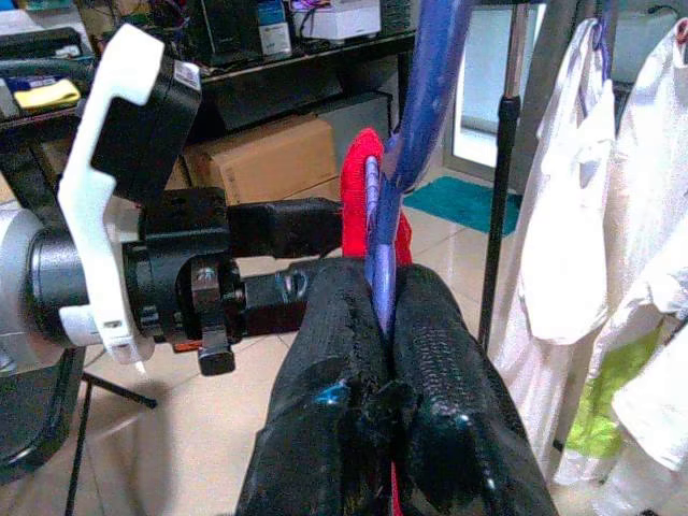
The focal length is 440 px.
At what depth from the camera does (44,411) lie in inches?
28.06

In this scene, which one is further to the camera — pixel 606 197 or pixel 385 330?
pixel 606 197

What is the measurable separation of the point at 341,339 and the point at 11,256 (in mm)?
136

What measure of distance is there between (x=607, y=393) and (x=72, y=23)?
1519mm

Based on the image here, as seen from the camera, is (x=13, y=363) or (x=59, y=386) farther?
(x=59, y=386)

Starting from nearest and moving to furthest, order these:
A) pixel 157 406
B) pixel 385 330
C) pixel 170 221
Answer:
pixel 385 330 < pixel 170 221 < pixel 157 406

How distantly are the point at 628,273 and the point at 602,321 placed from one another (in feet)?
0.199

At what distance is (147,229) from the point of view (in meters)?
0.142

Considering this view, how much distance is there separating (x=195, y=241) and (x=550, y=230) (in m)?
0.476

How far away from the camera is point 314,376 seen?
0.062 metres

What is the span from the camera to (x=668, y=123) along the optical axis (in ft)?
1.421

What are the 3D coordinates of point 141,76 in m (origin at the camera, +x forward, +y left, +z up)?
(0.118, 0.056, 0.049)

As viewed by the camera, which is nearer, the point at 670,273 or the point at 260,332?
the point at 260,332

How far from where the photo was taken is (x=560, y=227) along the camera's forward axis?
0.502m

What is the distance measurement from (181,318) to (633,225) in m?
0.486

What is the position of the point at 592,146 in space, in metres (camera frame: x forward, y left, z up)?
(0.446, -0.261, 0.112)

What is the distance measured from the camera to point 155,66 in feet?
0.395

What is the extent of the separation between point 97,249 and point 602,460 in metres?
0.701

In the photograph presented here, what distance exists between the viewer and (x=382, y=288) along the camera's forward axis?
0.077m

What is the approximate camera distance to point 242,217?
18.6 cm

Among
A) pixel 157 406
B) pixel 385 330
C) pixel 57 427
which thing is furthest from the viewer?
pixel 157 406

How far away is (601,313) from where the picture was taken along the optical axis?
0.475 metres

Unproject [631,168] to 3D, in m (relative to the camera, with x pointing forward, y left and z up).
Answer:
(0.461, -0.311, 0.093)
